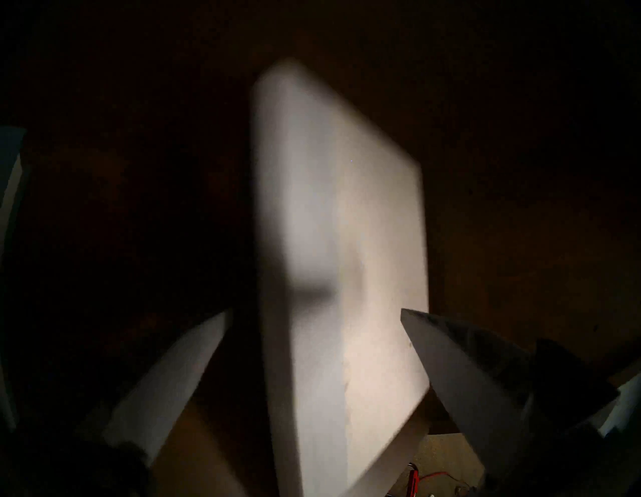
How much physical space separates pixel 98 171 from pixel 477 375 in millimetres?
189

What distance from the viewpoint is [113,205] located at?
116 millimetres

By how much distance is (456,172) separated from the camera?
26.4 cm

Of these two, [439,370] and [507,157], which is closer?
[439,370]

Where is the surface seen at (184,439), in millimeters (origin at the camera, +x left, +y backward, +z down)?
(63, -99, 92)

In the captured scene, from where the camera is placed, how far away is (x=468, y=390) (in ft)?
0.206

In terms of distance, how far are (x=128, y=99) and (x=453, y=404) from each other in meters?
0.192

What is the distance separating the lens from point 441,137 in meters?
0.238

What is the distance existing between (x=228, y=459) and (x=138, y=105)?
191 millimetres

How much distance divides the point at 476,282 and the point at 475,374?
0.230m

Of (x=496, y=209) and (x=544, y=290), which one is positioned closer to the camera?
(x=544, y=290)

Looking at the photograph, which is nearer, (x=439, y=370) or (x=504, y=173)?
(x=439, y=370)

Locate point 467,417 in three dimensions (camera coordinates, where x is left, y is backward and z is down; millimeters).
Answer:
(-45, -62, 51)

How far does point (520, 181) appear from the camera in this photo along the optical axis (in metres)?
0.224

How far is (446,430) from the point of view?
0.802 ft

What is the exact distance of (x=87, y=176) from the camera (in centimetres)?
10.9

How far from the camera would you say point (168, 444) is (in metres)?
0.093

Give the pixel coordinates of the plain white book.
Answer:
(347, 242)
